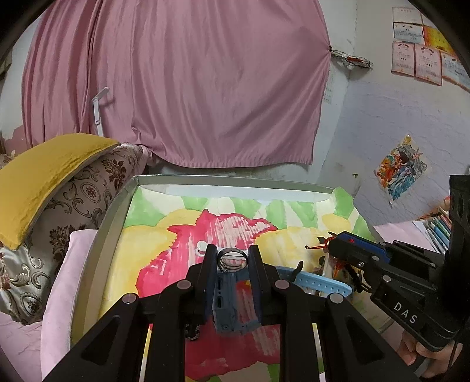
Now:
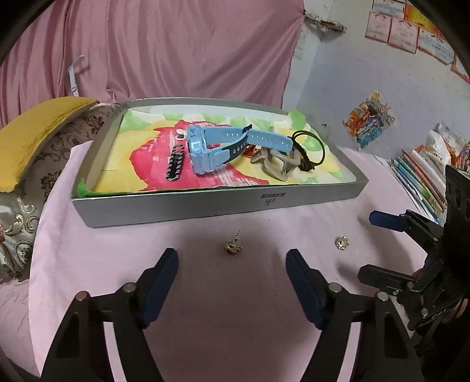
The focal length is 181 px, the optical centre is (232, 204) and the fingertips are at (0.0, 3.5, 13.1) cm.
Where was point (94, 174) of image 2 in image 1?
[92, 306]
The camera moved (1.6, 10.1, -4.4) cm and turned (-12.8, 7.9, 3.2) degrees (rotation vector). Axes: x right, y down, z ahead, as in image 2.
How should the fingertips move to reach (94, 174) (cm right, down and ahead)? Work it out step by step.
Match in image 1: (92, 306)
Lens distortion: too large to triangulate
Depth ≈ 13.6 cm
Right of the camera ≈ -13.4 cm
Down from the camera ≈ -3.0 cm
Offset = (right, down, depth) - fingertips = (-13.4, -3.0, 13.6) - (0.0, 3.5, 13.1) = (-13.4, -6.5, 0.5) cm
Between the fingers? no
